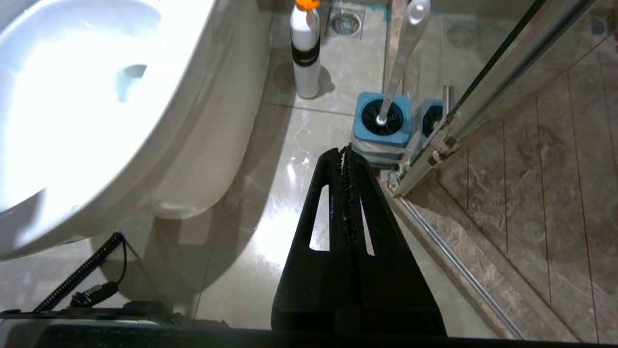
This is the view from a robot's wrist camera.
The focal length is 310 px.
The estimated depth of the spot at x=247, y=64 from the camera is 27.5 in.
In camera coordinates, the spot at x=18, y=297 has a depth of 26.9 in.
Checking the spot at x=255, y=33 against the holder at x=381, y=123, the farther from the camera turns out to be the spot at x=255, y=33.
